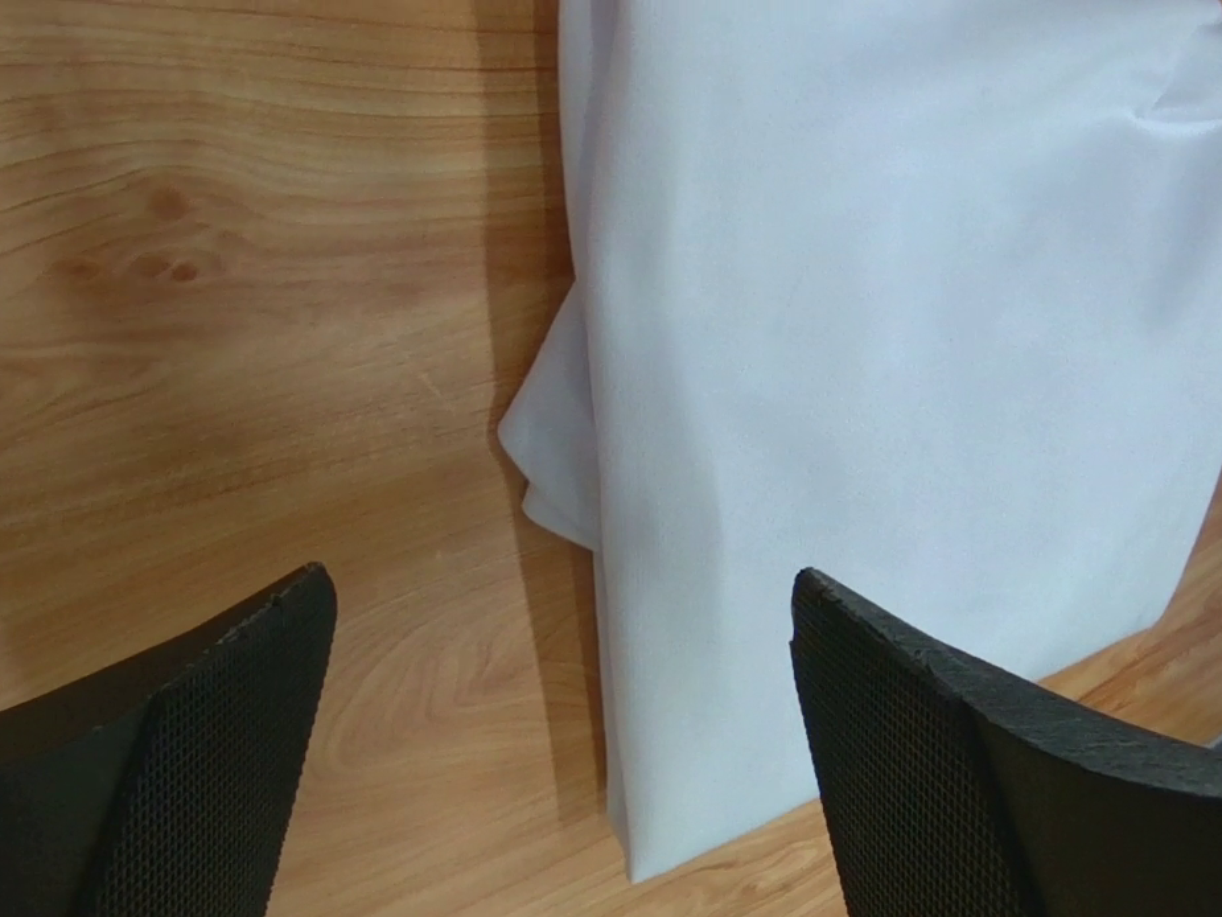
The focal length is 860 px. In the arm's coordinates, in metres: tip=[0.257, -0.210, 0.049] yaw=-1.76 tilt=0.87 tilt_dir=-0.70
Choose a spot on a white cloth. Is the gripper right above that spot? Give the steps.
White cloth: pixel (918, 196)
Where the gripper would land: (464, 546)
Error right in the image ≈ 0.108 m
Error up in the image ≈ 0.080 m
Image right, in the arm's axes = (cos(yaw), sin(yaw)) = (cos(-1.76), sin(-1.76)) = (-0.188, -0.982)
Image up, in the arm's axes = (-sin(yaw), cos(yaw)) = (0.982, -0.188)
Move = error right * image right + error up * image up = 0.108 * (-0.188, -0.982) + 0.080 * (0.982, -0.188) = (0.058, -0.121) m
New position = tip + move = (0.257, -0.210) + (0.058, -0.121) = (0.315, -0.331) m
Length of the move = sqrt(0.058^2 + (-0.121)^2) = 0.134 m
Lined up (within 0.02 m)? 0.134 >= 0.02, so no
